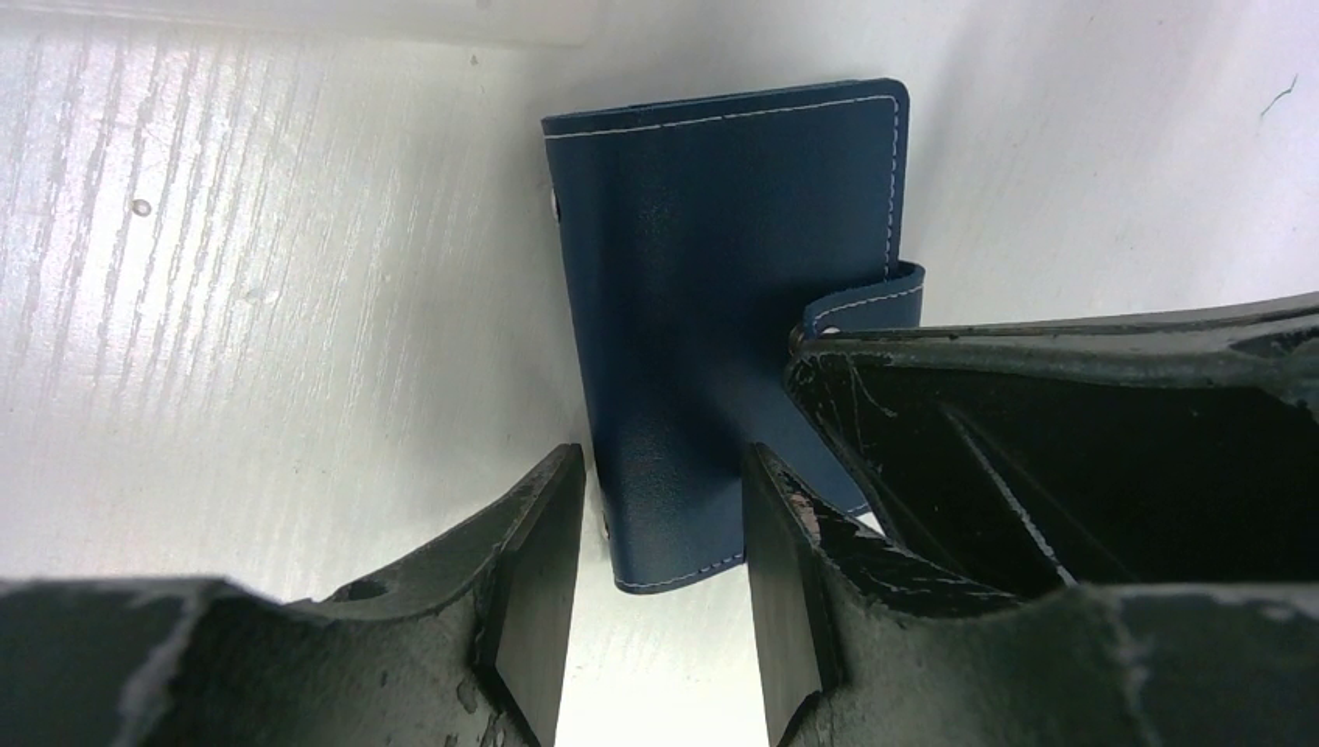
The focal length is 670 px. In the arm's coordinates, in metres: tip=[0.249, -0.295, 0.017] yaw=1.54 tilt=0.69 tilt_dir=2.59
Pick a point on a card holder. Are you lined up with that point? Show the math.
Card holder: pixel (731, 280)
Where the gripper would land if it went straight down: (661, 459)
Error right in the image ≈ 0.013 m
Error up in the image ≈ 0.039 m
Image right, in the arm's axes = (cos(yaw), sin(yaw)) = (cos(1.54), sin(1.54)) = (0.031, 1.000)
Image up, in the arm's axes = (-sin(yaw), cos(yaw)) = (-1.000, 0.031)
Move = error right * image right + error up * image up = 0.013 * (0.031, 1.000) + 0.039 * (-1.000, 0.031) = (-0.039, 0.014) m
New position = tip + move = (0.249, -0.295) + (-0.039, 0.014) = (0.210, -0.281) m
Length of the move = sqrt((-0.039)^2 + 0.014^2) = 0.041 m
Lined up (within 0.02 m)? 0.041 >= 0.02, so no
